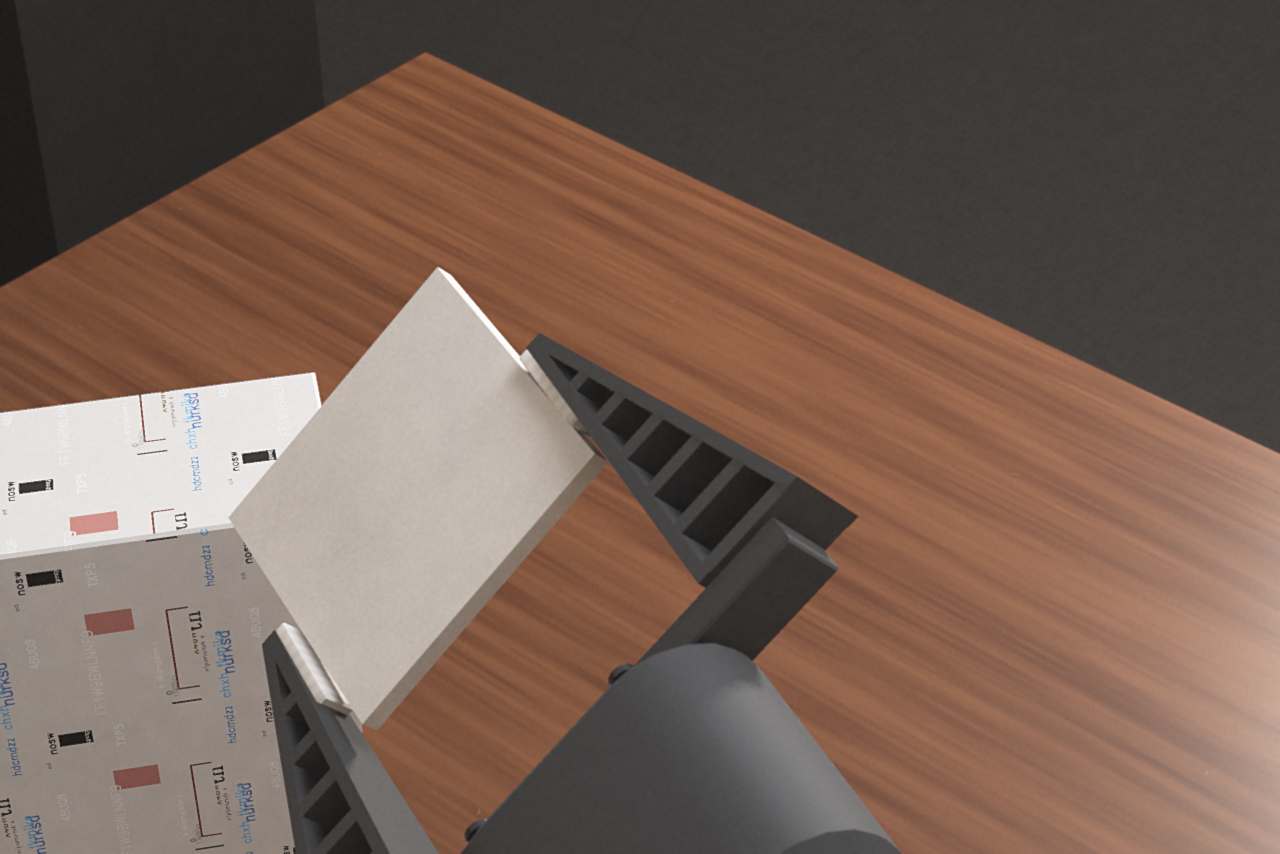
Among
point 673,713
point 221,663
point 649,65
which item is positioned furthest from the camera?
point 649,65

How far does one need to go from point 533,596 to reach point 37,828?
272 mm

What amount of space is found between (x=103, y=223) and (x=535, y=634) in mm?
1376

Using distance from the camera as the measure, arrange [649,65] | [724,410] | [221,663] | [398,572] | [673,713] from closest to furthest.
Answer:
[673,713] → [398,572] → [221,663] → [724,410] → [649,65]

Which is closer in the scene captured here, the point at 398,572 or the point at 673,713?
the point at 673,713

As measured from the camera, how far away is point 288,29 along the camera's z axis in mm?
2229

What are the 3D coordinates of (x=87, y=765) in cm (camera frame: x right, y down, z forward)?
(-13.3, 8.1, 62.4)

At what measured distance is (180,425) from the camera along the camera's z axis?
616 millimetres

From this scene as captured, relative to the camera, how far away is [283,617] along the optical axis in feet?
1.995

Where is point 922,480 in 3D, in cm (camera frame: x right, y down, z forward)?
(10.1, 1.9, 92.5)

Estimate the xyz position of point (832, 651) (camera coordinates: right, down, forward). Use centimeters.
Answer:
(6.3, 7.4, 85.7)

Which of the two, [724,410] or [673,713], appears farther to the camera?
[724,410]

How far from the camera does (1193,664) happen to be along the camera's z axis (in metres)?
0.852

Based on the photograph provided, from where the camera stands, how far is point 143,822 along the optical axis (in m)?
0.640

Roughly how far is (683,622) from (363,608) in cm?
7.7

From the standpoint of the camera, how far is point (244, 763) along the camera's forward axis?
0.634 metres

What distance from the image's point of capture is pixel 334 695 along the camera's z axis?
0.457m

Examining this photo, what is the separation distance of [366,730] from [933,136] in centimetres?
188.5

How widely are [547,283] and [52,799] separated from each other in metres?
0.431

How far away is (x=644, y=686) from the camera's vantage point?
1.292 feet

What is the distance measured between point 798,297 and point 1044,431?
0.392ft

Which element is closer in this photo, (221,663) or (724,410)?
(221,663)

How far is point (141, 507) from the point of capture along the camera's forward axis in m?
0.592
